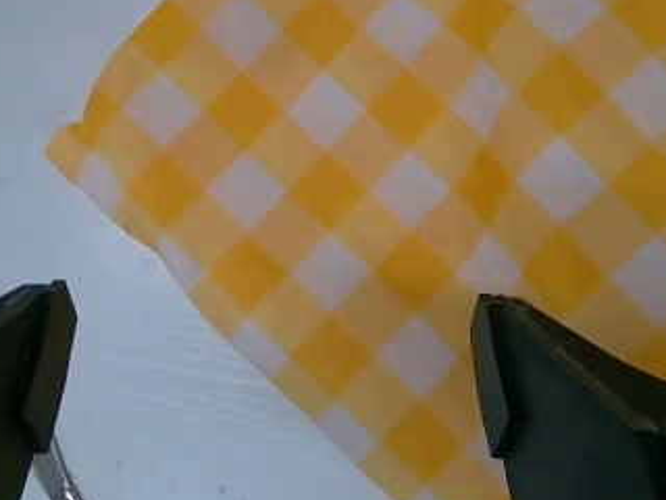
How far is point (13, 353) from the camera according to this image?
0.13 m

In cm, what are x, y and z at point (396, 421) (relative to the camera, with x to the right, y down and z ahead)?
(2.7, 7.3, 35.4)

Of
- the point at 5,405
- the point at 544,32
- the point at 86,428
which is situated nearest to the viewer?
the point at 5,405

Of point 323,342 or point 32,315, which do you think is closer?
point 32,315

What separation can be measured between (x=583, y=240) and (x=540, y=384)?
240mm

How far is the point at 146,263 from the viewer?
387mm

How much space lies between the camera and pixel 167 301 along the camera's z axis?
38.5 cm

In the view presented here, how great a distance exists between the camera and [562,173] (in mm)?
349

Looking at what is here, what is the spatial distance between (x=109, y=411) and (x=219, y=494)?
6.6 centimetres

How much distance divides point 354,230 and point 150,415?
13.2 centimetres

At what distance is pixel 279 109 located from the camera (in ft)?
1.20

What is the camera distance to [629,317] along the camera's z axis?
1.120ft

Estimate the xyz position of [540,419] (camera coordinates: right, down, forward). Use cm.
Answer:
(3.0, 2.5, 12.1)

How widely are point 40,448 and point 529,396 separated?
8.4cm

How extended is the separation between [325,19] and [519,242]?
0.13m

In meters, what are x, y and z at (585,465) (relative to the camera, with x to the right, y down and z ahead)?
(0.031, 0.026, 0.102)

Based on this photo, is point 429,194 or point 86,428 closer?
point 429,194

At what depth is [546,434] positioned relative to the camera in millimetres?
119

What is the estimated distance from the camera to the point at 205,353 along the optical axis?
1.255 ft

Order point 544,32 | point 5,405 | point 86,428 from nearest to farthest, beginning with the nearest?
point 5,405
point 544,32
point 86,428

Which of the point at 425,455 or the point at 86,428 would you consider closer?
the point at 425,455

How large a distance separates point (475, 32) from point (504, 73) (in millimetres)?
22

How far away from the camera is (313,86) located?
364 mm
